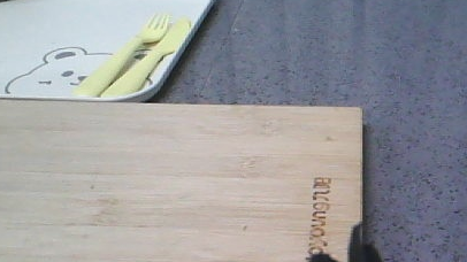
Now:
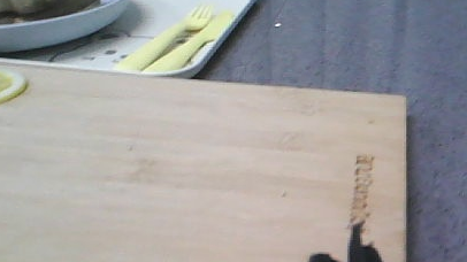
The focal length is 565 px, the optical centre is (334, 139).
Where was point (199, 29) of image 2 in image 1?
[157, 41]
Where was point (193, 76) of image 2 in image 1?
[152, 97]
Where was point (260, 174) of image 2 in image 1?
[221, 206]
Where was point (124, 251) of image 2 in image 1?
out of view
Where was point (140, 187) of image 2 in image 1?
[104, 230]
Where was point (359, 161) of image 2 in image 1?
[317, 184]
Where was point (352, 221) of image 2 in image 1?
[311, 251]
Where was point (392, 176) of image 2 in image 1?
[348, 199]
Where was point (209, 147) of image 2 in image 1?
[170, 180]
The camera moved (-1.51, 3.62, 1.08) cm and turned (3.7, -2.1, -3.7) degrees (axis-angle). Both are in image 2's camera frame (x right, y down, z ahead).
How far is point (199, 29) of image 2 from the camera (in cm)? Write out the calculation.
In image 1: (157, 41)
Lens distortion: small
Corrected for the turn = (157, 41) rotated by (-3.7, 2.1, 3.7) degrees = (186, 69)
Shift in y = 69 - 29 = 40 px
Pixels from centre = 69 - 139 = -70 px
Depth = (focal length * move down - pixels from centre * move ahead) / shift = (565 * 3.62 - (-70) * 1.08) / 40 = (2045.3 - (-75.6)) / 40 = 2120.9 / 40 = 53.0 cm
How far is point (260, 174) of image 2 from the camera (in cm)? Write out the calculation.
In image 1: (221, 206)
Lens distortion: small
Corrected for the turn = (221, 206) rotated by (-3.7, 2.1, 3.7) degrees = (236, 236)
Shift in y = 236 - 174 = 62 px
Pixels from centre = 236 - 139 = 97 px
Depth = (focal length * move down - pixels from centre * move ahead) / shift = (565 * 3.62 - 97 * 1.08) / 62 = (2045.3 - 104.76) / 62 = 1940.54 / 62 = 31.3 cm
